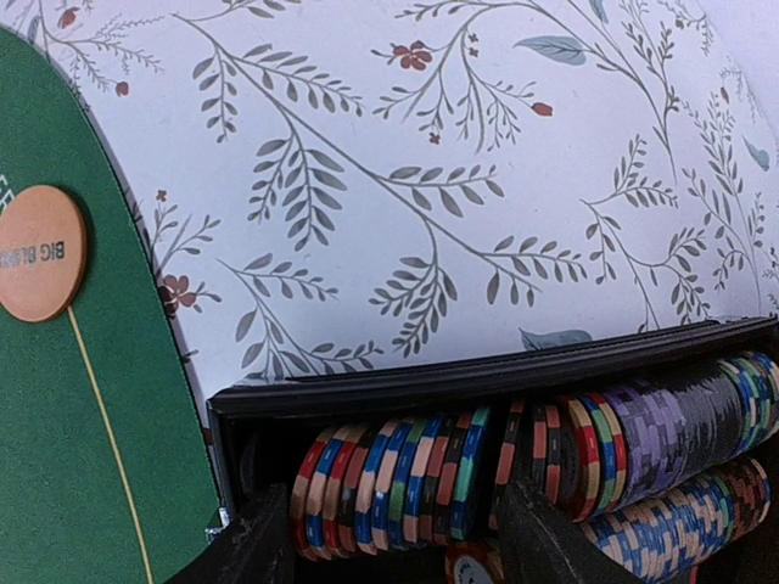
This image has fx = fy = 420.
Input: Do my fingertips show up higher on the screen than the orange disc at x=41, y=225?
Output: No.
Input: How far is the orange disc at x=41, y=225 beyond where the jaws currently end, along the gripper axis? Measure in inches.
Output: The orange disc at x=41, y=225 is 1.8 in ahead.
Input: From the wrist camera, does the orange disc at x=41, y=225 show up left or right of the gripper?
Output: That's left.
